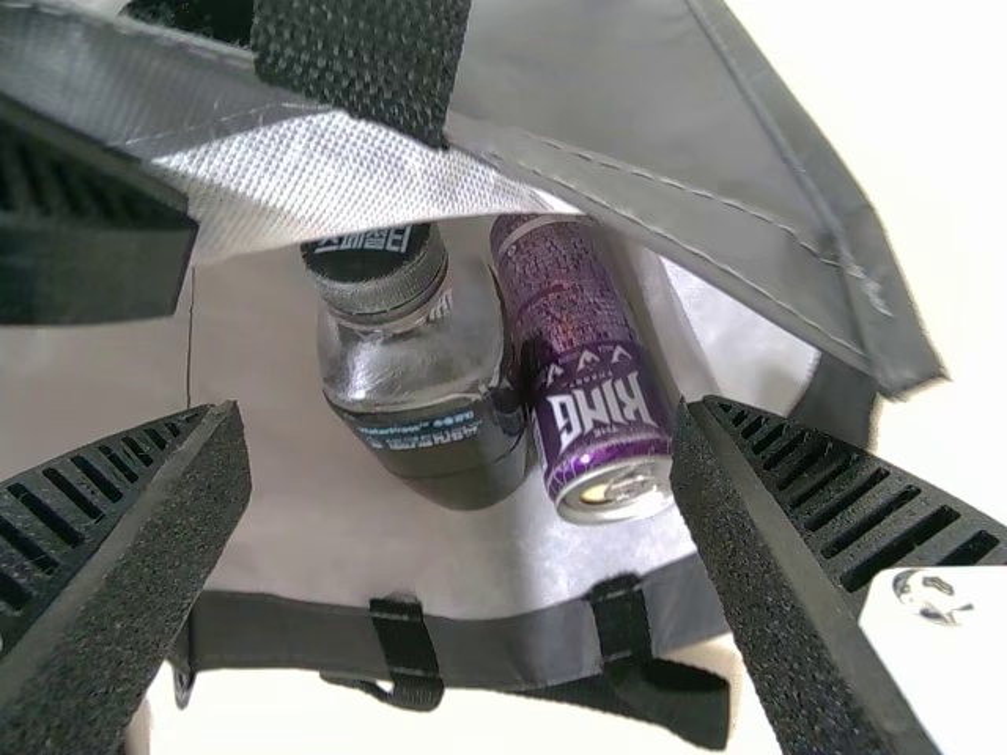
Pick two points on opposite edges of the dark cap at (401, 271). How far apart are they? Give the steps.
Real span ≈ 3.9 cm
Edges: (320, 286), (446, 264)
Apparent span = √((446 - 320)² + (286 - 264)²) = 128 px
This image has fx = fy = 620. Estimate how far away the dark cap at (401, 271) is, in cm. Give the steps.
Distance from the camera = focal length × real span / apparent span = 620 × 3.9 / 128 = 18.9 cm
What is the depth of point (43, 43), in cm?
9.3
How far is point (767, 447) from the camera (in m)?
0.10
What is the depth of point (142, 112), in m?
0.10
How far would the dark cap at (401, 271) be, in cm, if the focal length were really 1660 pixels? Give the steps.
Distance from the camera = focal length × real span / apparent span = 1660 × 3.9 / 128 = 50.6 cm
